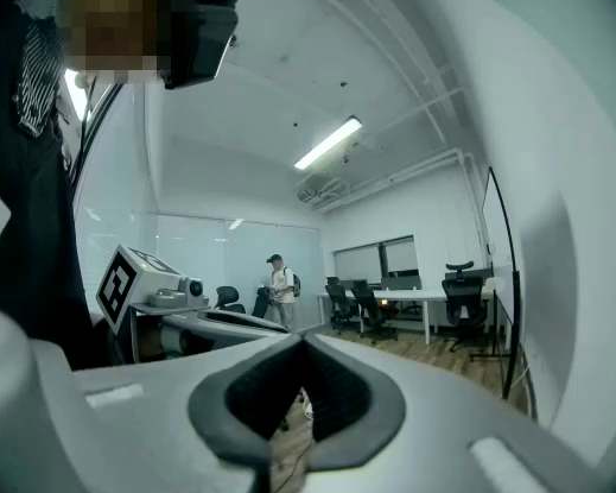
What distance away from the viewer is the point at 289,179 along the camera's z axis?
4437 mm

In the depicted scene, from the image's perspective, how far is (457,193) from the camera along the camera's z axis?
85.92 inches

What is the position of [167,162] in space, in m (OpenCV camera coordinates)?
(-2.683, -1.634, 2.747)

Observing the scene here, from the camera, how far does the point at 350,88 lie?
7.617 ft

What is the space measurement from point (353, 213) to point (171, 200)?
355.4 cm

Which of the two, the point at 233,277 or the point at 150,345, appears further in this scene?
the point at 233,277

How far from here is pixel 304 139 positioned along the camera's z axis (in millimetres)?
3489

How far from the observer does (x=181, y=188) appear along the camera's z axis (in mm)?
2885

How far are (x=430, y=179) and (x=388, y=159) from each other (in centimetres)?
82.3

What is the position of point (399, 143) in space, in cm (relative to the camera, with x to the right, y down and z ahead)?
(158.5, -178.9, 268.8)

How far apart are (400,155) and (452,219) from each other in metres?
1.372

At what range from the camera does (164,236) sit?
2.626m

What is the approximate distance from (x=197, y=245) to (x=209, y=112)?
95.00 inches

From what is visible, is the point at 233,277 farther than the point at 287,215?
No

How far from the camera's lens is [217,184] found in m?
3.346

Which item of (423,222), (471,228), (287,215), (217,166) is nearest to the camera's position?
(471,228)

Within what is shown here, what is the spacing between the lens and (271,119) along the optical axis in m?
2.901

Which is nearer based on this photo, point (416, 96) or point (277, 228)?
point (416, 96)

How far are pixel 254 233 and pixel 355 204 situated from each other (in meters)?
2.184

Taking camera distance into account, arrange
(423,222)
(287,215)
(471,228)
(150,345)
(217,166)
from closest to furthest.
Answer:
1. (150,345)
2. (471,228)
3. (423,222)
4. (217,166)
5. (287,215)

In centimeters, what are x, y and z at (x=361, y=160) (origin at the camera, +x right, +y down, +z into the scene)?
(105.5, -168.5, 328.6)

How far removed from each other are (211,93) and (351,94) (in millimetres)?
2292

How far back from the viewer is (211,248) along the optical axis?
10.204ft
